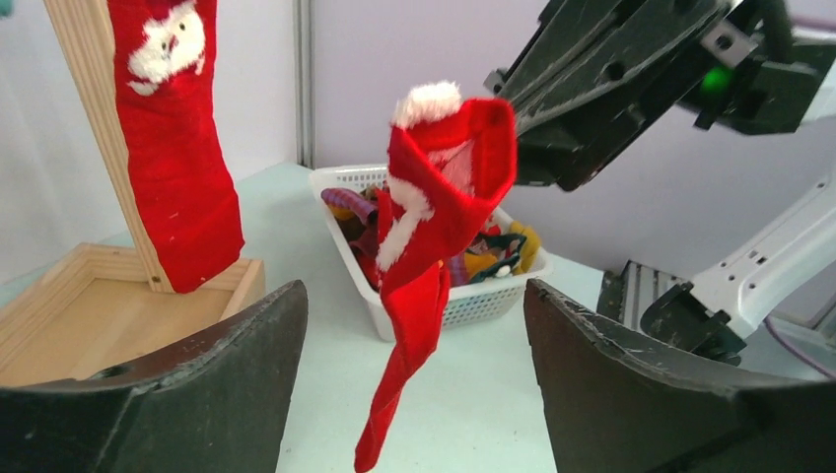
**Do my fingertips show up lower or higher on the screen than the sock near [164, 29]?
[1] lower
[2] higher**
[1]

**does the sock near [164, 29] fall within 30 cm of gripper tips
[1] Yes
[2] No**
[1]

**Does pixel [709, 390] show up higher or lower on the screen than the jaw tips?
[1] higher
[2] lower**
[2]

